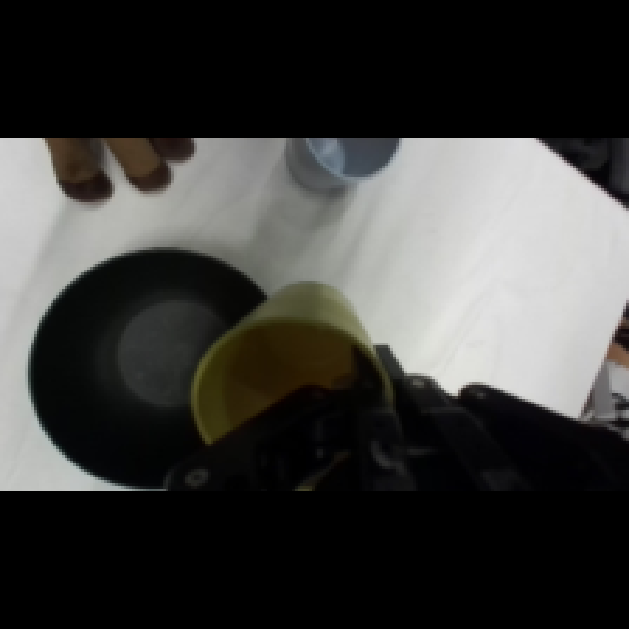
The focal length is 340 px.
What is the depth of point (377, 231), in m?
0.348
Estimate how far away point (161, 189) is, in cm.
28.3
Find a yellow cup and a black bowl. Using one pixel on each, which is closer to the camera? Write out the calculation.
Yellow cup: pixel (287, 363), depth ≈ 20.0 cm
Black bowl: pixel (68, 369), depth ≈ 24.7 cm
Comparison: 20.0 < 24.7
Closer to the camera: yellow cup
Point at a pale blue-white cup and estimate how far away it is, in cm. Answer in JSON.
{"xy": [341, 158], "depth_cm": 32.1}
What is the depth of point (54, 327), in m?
0.226
